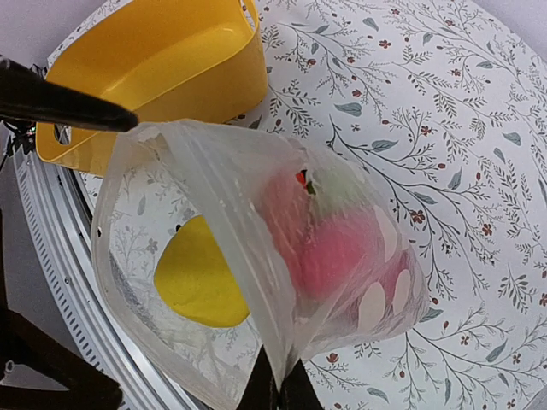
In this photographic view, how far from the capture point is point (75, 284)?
350 millimetres

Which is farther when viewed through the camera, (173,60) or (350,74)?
(173,60)

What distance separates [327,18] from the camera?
0.372m

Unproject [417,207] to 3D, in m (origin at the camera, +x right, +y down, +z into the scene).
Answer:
(0.156, 0.004, 0.292)

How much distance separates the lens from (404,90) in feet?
1.066

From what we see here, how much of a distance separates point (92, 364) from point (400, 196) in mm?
468

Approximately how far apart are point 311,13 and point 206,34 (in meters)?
0.166

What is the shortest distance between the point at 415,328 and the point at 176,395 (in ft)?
0.956

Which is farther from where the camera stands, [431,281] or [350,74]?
[350,74]

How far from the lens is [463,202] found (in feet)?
0.927

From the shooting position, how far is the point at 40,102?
0.235 feet

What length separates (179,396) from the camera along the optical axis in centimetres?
29.1

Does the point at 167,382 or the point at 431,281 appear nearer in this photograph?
the point at 431,281

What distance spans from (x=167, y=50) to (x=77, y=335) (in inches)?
18.10

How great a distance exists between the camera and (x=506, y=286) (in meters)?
0.251

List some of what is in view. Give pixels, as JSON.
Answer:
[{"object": "yellow fruit", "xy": [201, 273]}]

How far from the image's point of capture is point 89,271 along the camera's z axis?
0.351 m

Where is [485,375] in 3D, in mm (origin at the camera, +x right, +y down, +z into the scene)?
(241, 197, 232)
